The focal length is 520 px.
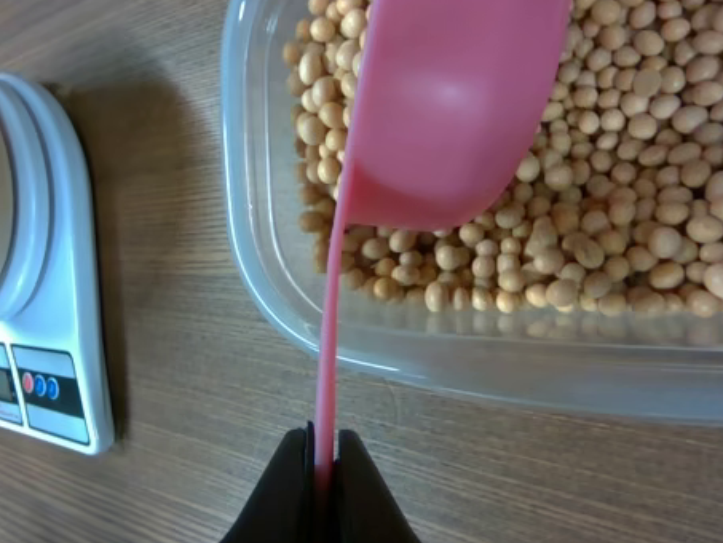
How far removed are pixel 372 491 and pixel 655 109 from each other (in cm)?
11.7

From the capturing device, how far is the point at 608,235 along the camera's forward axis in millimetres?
129

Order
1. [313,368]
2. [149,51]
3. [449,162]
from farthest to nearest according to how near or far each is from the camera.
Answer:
[149,51] > [313,368] > [449,162]

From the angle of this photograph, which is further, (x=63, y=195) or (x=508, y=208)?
(x=63, y=195)

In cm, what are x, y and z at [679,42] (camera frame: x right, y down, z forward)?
(7.6, -5.5, 12.8)

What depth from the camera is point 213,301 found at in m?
0.24

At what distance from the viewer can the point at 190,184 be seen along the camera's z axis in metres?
0.24

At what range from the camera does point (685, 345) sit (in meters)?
0.10

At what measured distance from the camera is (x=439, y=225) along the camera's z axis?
120 mm

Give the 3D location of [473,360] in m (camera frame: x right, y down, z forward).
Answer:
(0.024, 0.019, 0.115)

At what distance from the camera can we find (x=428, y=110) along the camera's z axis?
99 millimetres

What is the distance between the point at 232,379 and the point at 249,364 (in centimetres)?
1.4

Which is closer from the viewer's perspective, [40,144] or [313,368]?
[313,368]

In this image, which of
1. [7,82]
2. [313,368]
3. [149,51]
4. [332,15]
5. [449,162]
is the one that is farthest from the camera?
[7,82]

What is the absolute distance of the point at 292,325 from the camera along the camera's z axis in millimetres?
128

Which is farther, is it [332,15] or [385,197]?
[332,15]

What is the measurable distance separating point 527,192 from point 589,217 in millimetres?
17

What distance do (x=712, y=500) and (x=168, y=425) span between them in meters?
0.23

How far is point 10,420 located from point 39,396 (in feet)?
0.16

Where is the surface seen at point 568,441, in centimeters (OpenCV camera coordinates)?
(6.6, 5.4, 17.0)

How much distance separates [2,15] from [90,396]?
257 mm

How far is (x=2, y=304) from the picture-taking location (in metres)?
0.26

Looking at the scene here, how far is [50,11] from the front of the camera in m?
0.29
